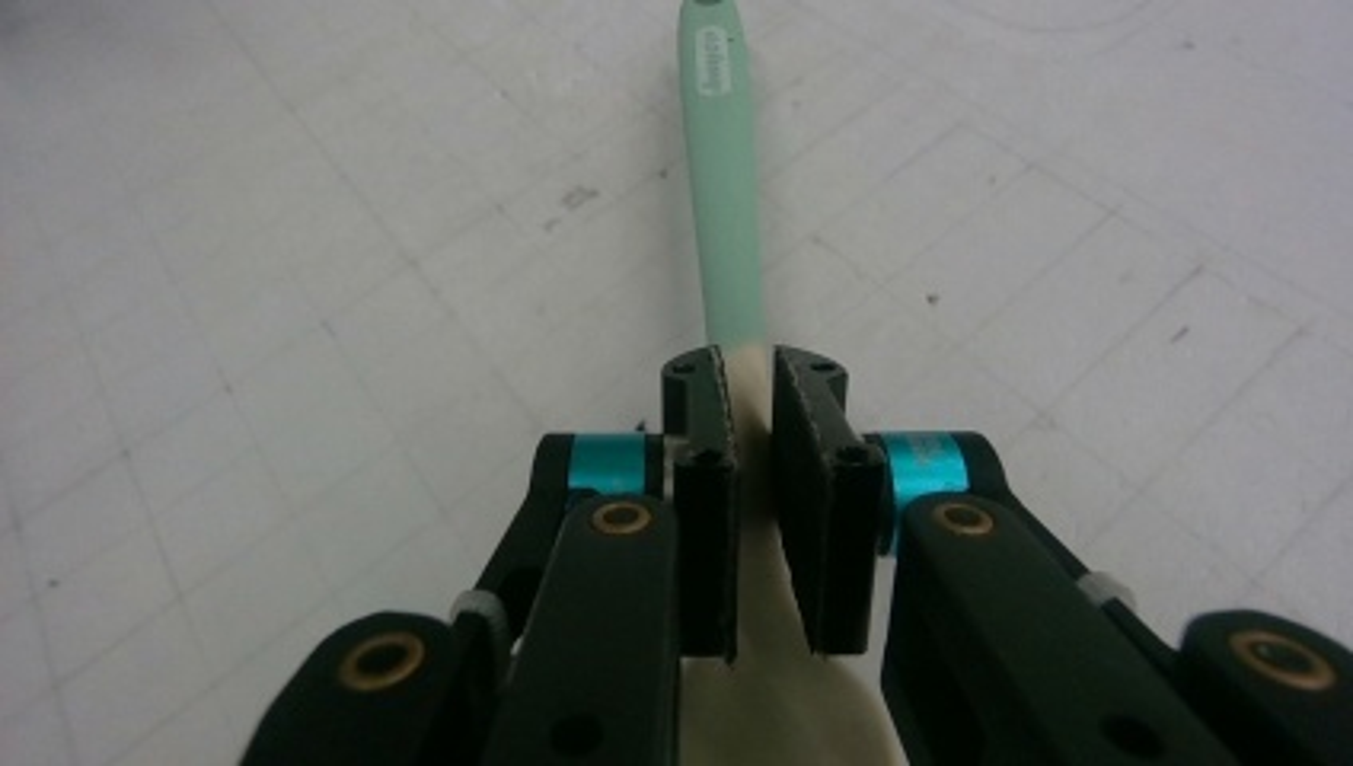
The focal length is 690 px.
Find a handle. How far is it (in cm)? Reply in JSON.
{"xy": [725, 205], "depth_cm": 14.7}
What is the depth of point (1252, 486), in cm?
11.1
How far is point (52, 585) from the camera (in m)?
0.132
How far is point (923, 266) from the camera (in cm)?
14.0
